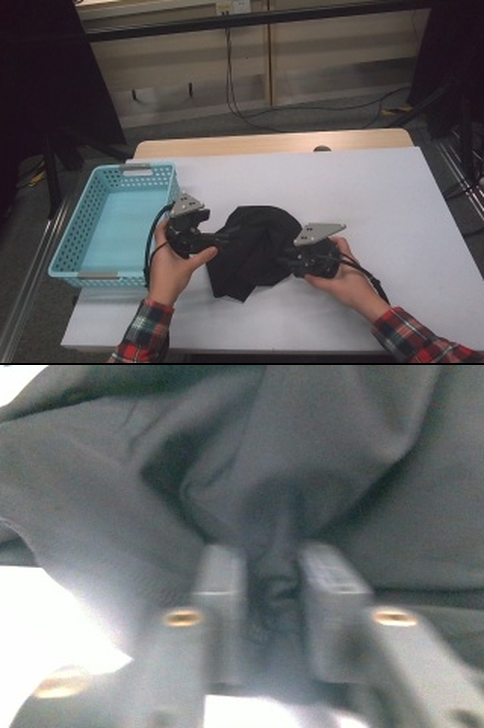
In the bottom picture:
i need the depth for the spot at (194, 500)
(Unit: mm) Close to 114mm.
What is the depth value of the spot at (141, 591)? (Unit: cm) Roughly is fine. About 10cm.
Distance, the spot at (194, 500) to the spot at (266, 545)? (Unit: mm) 30mm or so.
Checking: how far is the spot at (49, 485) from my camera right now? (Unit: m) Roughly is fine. Looks like 0.12m.
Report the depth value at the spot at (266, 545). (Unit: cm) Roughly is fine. About 11cm.
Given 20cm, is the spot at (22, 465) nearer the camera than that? Yep.
